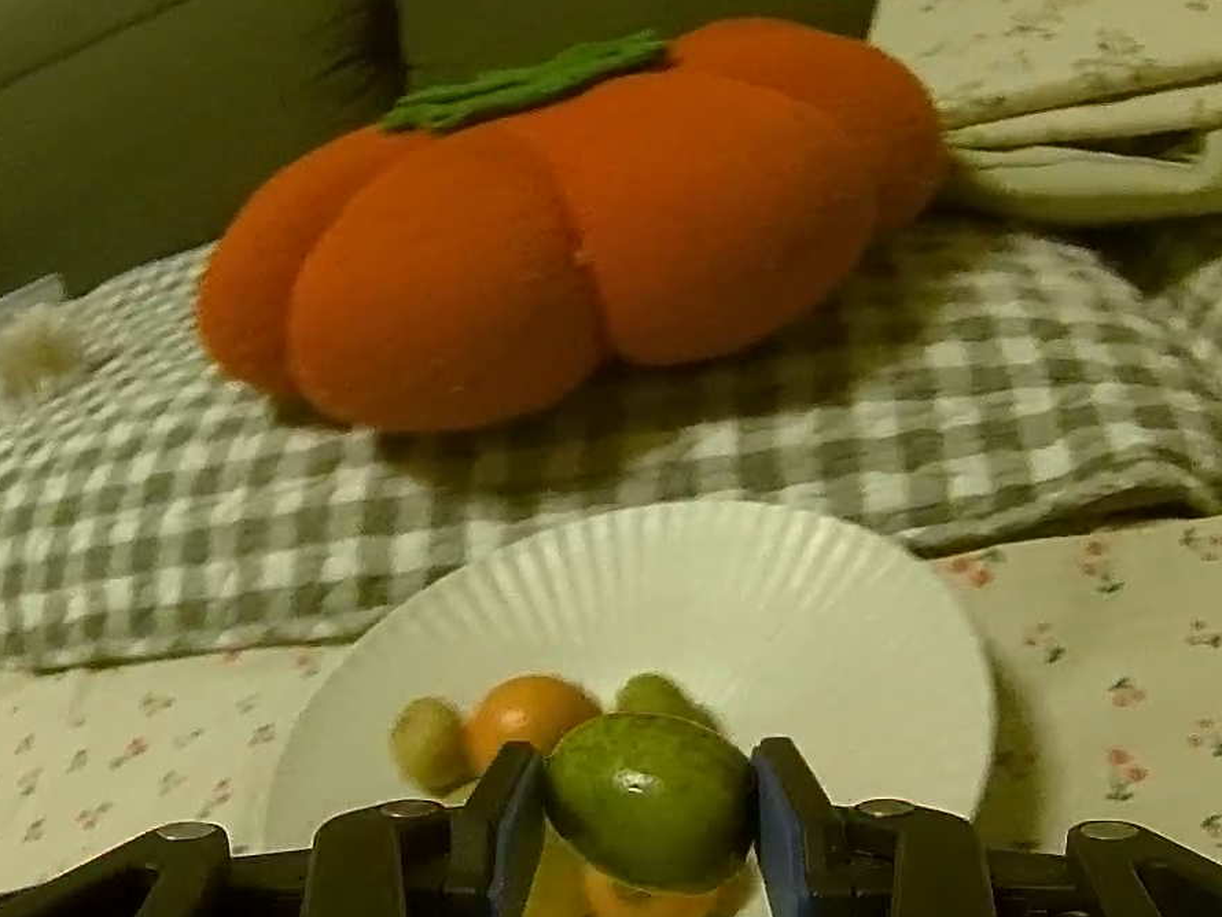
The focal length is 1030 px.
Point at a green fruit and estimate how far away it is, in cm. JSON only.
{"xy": [647, 792], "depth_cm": 12.4}
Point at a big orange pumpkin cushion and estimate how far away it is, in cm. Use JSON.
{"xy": [677, 210], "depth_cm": 35.4}
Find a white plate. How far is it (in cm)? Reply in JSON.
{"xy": [799, 625], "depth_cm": 31.6}
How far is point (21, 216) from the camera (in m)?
0.91
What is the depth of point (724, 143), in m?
0.36
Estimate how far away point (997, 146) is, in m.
0.49
